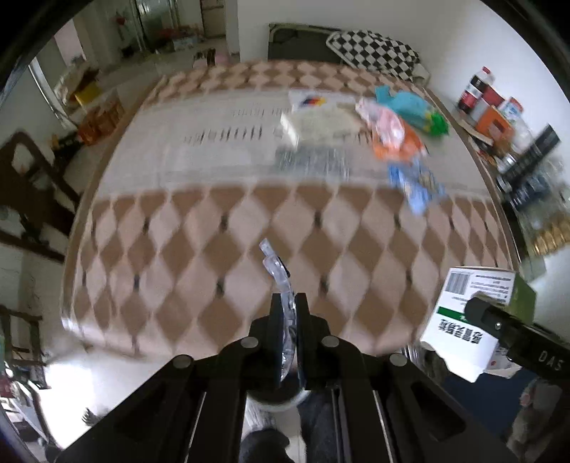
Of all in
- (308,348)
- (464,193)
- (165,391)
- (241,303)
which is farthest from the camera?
(464,193)

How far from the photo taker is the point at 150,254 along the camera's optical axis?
0.833 ft

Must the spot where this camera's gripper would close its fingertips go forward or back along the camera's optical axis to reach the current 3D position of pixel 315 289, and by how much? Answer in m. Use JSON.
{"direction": "forward", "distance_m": 0.125}

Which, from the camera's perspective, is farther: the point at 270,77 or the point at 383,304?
the point at 270,77

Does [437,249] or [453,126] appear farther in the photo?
[453,126]

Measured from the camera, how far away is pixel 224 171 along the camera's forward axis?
30.6 centimetres

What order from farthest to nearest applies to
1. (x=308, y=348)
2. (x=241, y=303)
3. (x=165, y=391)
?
(x=241, y=303) > (x=308, y=348) > (x=165, y=391)

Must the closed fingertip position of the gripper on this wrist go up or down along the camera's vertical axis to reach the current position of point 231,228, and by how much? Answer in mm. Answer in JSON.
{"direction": "up", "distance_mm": 50}

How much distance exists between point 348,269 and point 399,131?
254mm

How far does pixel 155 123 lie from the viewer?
13.63 inches

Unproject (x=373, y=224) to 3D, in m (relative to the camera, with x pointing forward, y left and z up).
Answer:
(0.292, -0.120, 0.023)

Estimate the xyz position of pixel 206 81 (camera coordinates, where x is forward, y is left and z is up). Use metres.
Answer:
(0.401, 0.198, 0.387)

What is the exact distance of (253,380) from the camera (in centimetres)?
6.4

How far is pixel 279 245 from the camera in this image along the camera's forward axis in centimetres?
27.1

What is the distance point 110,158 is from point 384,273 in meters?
0.533

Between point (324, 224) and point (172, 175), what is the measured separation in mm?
245

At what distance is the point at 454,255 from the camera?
0.288 m

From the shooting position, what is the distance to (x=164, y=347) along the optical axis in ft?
0.709

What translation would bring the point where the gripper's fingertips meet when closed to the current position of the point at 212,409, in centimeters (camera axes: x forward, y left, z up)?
(-8.6, 2.1, -1.2)

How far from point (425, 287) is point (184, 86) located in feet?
2.127

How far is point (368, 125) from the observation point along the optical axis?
0.351 metres

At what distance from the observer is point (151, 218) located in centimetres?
27.2

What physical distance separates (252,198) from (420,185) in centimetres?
26.1

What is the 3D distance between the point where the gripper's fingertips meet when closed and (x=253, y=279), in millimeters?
131

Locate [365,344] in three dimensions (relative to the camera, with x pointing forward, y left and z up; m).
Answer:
(0.235, -0.095, -0.127)

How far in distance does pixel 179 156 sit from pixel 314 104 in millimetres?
275

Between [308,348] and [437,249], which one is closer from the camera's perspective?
[308,348]
